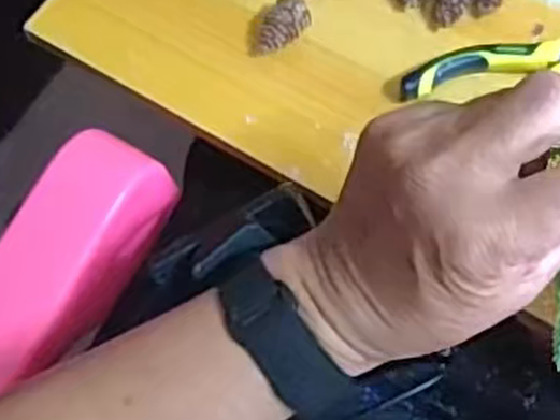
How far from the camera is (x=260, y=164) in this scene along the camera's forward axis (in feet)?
1.535

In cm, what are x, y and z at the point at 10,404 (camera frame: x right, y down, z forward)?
(-10.3, 7.5, 34.7)

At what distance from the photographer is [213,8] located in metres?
0.494

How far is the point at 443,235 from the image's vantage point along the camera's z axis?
0.275m

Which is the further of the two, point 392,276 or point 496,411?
point 496,411

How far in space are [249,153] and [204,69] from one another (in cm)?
5.5

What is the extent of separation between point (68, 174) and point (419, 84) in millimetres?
192

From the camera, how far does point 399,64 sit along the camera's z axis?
484 millimetres

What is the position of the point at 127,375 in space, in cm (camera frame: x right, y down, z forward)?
(-5.7, 6.2, 33.2)

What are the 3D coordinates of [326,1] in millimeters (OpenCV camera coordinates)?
(27, -120, 493)

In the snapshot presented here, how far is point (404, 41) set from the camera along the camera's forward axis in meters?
0.486

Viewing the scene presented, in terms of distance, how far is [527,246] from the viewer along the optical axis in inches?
10.71

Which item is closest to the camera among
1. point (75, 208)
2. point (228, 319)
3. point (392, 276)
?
point (392, 276)

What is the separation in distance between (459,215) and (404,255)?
0.089 ft

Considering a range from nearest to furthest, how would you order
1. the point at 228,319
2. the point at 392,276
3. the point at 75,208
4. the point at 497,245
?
the point at 497,245, the point at 392,276, the point at 228,319, the point at 75,208

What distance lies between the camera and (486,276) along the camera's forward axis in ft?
0.916

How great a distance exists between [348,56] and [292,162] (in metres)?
0.072

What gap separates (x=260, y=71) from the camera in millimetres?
481

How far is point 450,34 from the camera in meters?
0.485

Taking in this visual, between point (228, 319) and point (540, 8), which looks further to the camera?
point (540, 8)

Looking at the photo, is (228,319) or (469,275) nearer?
(469,275)

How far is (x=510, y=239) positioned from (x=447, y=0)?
24.4cm
